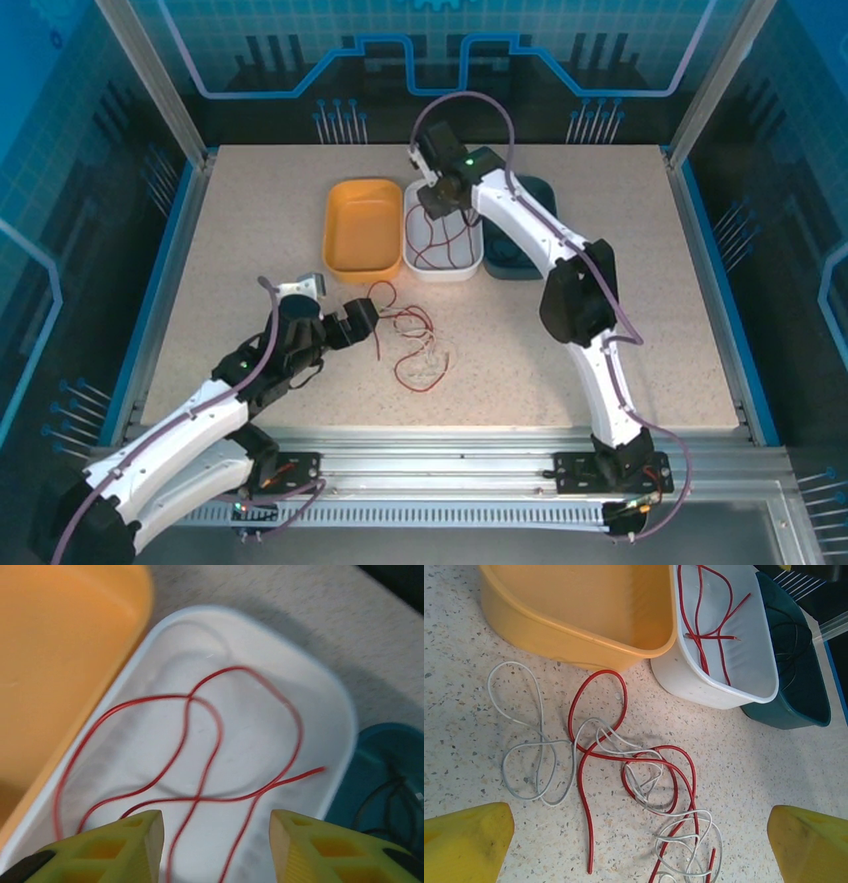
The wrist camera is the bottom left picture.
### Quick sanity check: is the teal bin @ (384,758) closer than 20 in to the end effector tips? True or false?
true

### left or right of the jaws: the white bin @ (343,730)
Right!

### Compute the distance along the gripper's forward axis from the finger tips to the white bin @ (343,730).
It's 9.9 cm.

